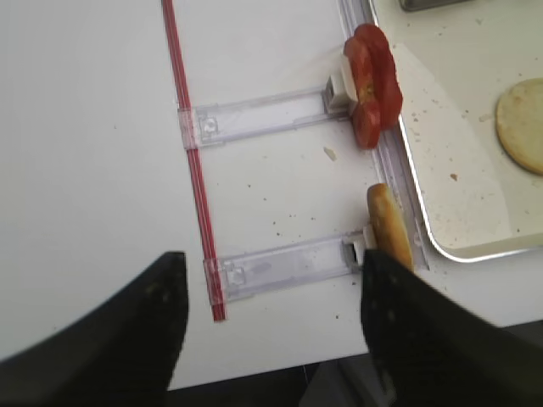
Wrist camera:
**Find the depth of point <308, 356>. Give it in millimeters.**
351 mm.

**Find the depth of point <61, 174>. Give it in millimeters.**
379 mm.

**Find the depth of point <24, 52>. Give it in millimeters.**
397 mm.

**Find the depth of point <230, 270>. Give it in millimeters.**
362 mm.

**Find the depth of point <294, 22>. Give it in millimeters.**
395 mm.

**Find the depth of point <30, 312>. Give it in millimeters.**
362 mm.

